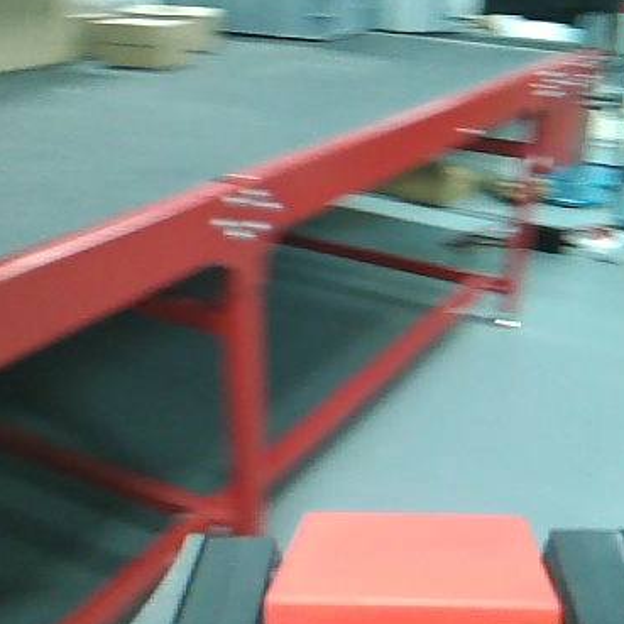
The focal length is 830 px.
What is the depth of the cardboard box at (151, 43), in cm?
184.9
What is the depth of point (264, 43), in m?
2.458
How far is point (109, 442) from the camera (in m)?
1.924
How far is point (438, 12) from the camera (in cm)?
276.4
